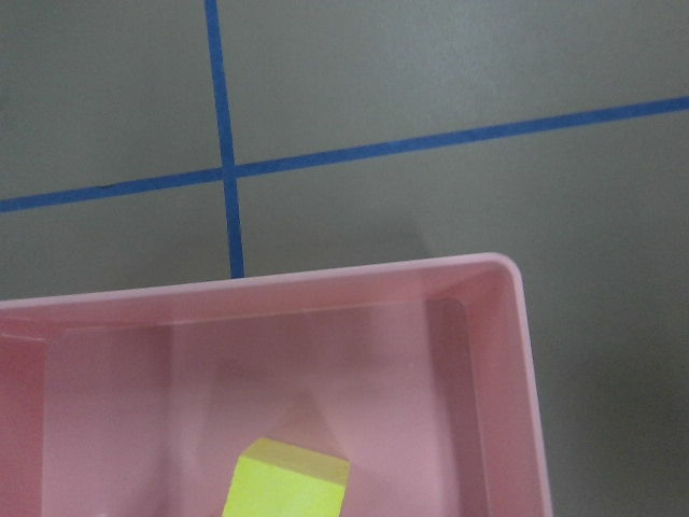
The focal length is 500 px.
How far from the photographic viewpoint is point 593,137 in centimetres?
38.4

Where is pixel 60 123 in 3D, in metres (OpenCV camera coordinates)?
(-0.239, -0.112, 0.417)

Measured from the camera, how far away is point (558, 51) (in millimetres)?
400

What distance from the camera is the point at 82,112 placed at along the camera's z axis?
16.47 inches

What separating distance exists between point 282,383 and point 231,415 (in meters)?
0.042

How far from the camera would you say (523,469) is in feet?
0.852

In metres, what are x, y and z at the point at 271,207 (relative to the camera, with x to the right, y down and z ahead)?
(-0.057, -0.039, 0.391)

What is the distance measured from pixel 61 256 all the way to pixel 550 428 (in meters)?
0.391

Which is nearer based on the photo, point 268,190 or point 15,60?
point 268,190

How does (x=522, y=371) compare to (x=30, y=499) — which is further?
(x=30, y=499)

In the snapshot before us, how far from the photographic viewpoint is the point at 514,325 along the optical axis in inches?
10.10

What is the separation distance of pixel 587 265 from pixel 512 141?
0.110 meters

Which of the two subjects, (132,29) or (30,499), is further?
(132,29)

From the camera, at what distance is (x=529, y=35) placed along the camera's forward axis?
15.94 inches

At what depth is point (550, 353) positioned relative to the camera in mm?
356

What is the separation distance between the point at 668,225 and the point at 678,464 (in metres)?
0.168

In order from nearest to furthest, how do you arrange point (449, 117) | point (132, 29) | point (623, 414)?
point (623, 414)
point (449, 117)
point (132, 29)

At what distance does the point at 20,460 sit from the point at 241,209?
23.7 cm

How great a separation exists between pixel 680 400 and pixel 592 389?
0.197 feet

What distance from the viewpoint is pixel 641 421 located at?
0.343 meters

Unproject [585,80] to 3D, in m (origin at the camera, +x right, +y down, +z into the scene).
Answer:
(0.191, -0.140, 0.394)

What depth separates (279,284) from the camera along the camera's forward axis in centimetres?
25.9

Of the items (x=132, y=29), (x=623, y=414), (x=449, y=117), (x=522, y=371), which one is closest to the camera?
(x=522, y=371)
